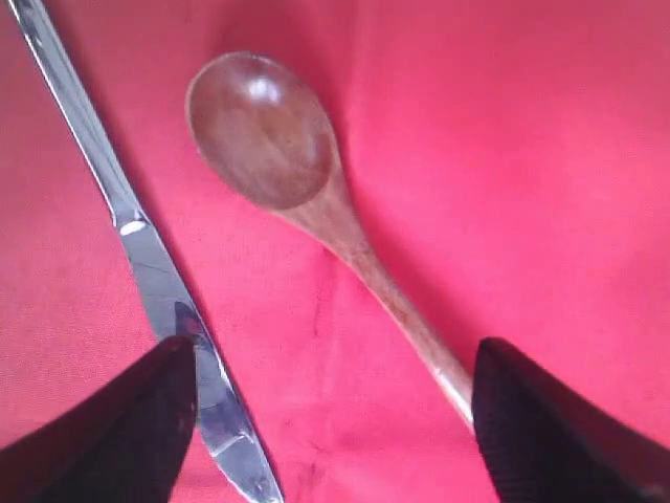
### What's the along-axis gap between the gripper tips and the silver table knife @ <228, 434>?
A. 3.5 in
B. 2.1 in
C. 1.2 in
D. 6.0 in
C.

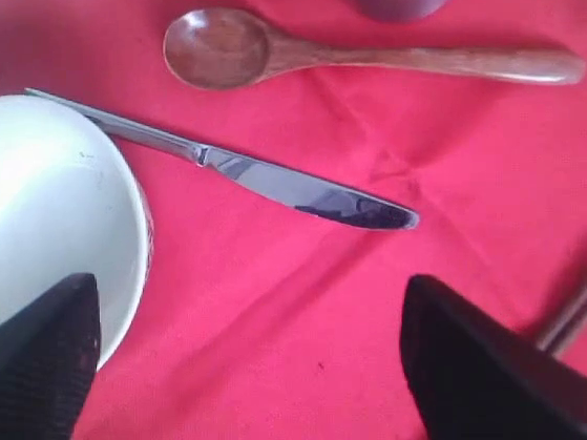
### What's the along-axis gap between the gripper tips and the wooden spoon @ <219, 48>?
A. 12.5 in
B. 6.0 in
B.

